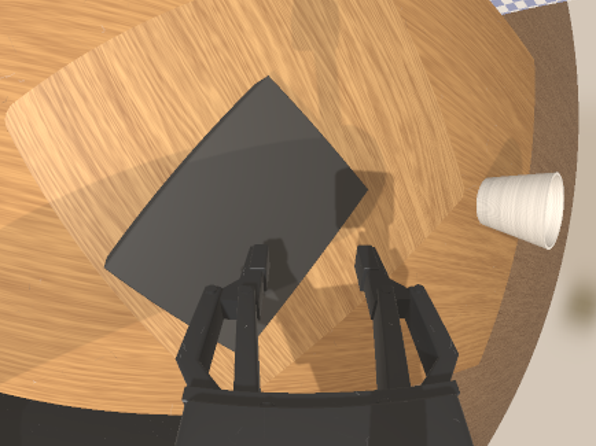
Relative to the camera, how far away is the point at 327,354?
0.861 ft

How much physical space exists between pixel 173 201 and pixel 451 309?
33.4 cm

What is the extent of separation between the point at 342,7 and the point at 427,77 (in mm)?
110

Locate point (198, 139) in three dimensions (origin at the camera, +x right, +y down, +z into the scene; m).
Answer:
(-0.060, -0.051, 0.184)

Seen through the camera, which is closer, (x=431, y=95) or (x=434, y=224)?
(x=431, y=95)

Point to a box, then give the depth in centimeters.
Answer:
(241, 207), 17.9 centimeters

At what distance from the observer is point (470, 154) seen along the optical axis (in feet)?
1.053

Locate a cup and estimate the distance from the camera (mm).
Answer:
[523,206], 277 mm

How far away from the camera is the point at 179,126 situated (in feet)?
0.581

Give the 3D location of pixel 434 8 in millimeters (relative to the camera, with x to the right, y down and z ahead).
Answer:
(148, -227, 268)

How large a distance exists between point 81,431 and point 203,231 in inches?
24.22

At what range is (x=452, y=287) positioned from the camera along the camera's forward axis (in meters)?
0.341

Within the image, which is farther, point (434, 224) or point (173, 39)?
point (434, 224)

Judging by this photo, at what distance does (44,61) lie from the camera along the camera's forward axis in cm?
12.9

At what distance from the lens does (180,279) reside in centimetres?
16.8

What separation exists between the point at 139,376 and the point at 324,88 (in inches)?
9.67

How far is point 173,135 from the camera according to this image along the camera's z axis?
0.578 ft

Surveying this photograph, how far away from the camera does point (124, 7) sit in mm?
145
